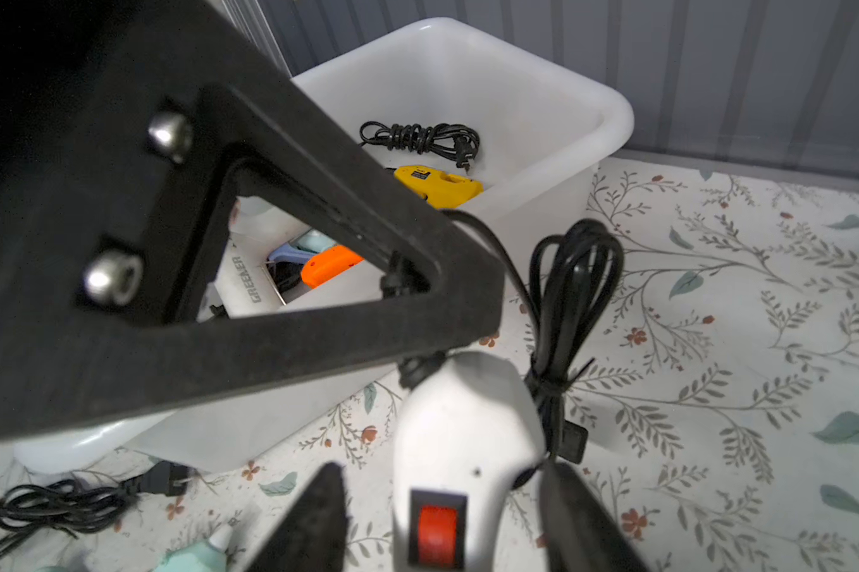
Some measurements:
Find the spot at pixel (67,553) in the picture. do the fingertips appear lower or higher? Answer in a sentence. In the picture, the fingertips appear higher than the spot at pixel (67,553).
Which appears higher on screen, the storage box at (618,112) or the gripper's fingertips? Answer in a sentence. The storage box at (618,112) is higher in the picture.
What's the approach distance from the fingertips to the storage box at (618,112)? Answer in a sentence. Measured along the approach axis, the fingertips are short of the storage box at (618,112) by 236mm.
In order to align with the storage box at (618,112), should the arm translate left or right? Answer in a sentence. The lateral correction needed for the storage box at (618,112) is to the right.
